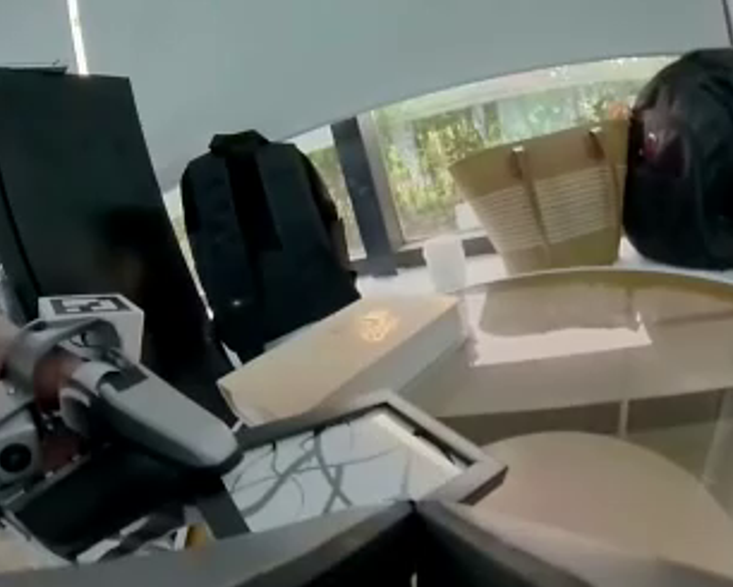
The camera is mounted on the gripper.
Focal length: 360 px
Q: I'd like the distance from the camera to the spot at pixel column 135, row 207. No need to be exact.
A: 690mm.
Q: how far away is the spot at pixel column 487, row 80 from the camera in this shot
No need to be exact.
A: 635mm.
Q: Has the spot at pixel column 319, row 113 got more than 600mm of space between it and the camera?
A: Yes.
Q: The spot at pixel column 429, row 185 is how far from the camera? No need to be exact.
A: 942mm.
